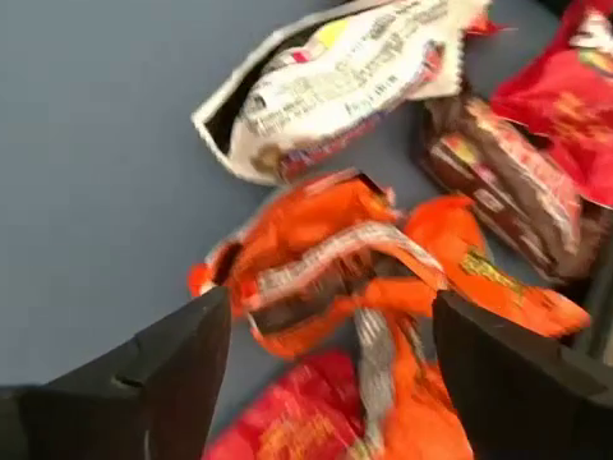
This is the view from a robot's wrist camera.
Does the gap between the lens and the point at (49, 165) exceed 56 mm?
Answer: Yes.
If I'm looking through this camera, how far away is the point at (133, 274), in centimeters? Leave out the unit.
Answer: 13.6
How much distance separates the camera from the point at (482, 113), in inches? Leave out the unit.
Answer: 5.9
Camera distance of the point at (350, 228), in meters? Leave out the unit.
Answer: 0.131
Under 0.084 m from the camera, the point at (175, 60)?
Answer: No.
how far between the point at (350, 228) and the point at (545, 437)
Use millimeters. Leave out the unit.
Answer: 77
